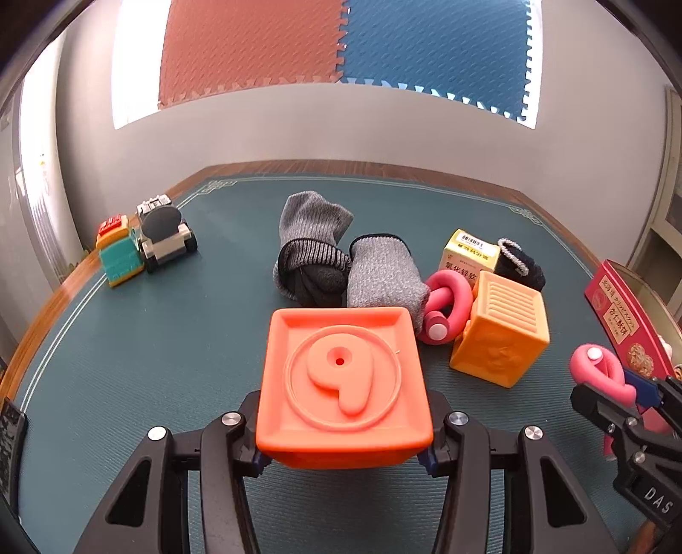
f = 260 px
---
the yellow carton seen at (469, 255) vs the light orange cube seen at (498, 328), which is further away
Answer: the yellow carton
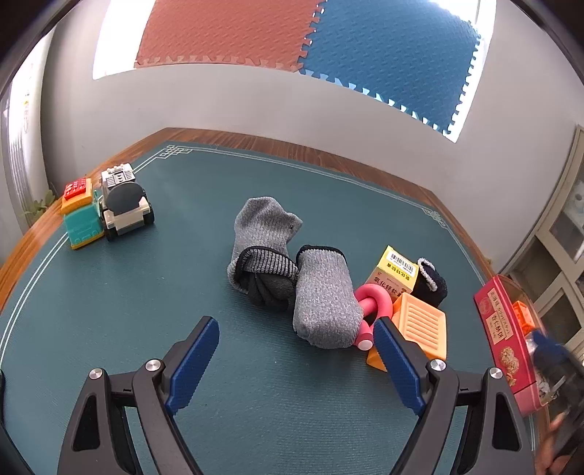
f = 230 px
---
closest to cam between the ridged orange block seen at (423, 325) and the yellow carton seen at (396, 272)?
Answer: the ridged orange block
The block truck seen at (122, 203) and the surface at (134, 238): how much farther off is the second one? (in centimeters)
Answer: 3.3 cm
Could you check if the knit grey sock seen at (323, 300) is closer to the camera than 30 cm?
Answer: yes
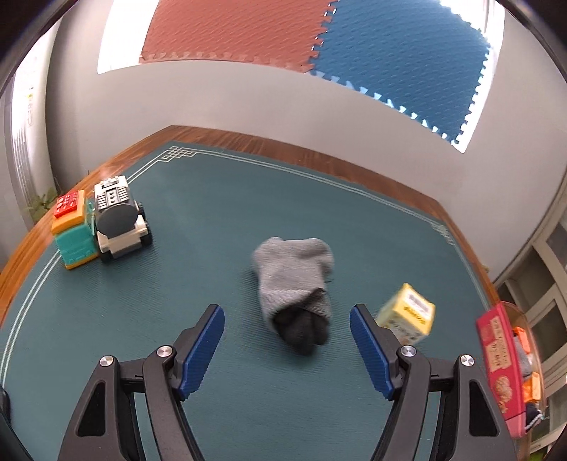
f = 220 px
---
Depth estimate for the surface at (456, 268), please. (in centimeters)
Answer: 36.3 cm
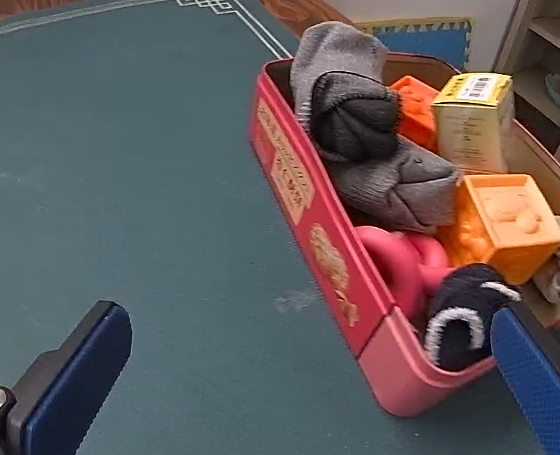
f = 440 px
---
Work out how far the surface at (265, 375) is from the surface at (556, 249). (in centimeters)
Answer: 18.2 cm
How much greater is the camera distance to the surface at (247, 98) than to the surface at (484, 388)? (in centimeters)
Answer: 15.5 cm
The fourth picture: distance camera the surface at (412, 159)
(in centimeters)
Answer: 24.5 cm
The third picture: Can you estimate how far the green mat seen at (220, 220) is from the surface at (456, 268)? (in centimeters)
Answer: 46.7 cm
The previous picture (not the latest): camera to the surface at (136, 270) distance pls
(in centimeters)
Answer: 19.0 cm
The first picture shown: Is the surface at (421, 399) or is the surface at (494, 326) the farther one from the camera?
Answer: the surface at (494, 326)
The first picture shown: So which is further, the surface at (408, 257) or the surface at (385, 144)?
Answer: the surface at (385, 144)
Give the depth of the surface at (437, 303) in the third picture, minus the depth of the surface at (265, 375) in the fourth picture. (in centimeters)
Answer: 5.0 cm
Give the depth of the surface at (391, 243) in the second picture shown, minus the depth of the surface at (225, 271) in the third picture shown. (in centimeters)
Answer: 12.2 cm
